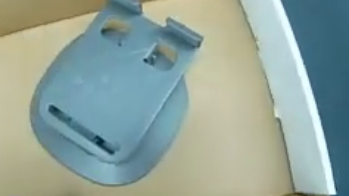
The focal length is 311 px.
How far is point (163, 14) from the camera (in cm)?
19.6
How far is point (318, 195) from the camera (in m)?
0.15
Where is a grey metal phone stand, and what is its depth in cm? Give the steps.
Location: (111, 105)
Opposite edges: (72, 173), (155, 22)
Size in the image = sqrt((155 - 72)**2 + (173 - 22)**2) = 172 px
True size ~ 10.0 cm
Depth = focal length * true size / size in the image = 311 * 10.0 / 172 = 18.1 cm
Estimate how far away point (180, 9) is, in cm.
19.6
